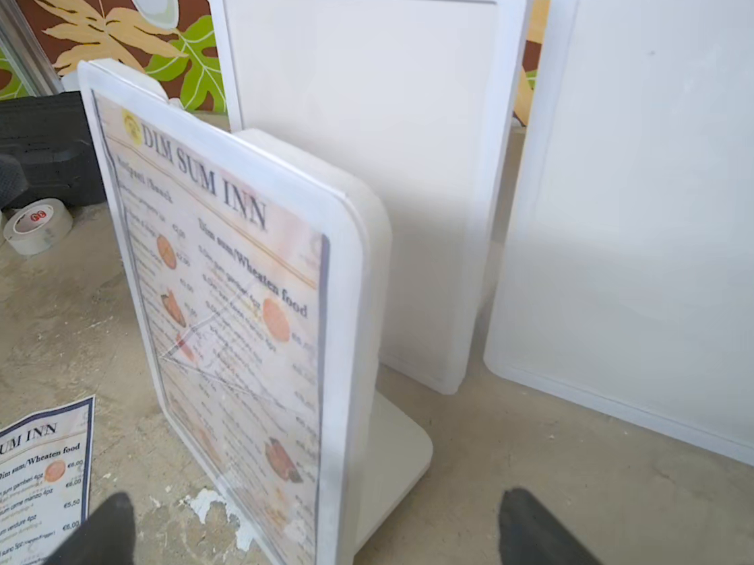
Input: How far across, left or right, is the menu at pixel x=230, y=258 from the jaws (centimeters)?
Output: For the menu at pixel x=230, y=258: 3.0 centimeters to the left.
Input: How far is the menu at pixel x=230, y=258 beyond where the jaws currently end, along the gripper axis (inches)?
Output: The menu at pixel x=230, y=258 is 2.9 inches ahead.
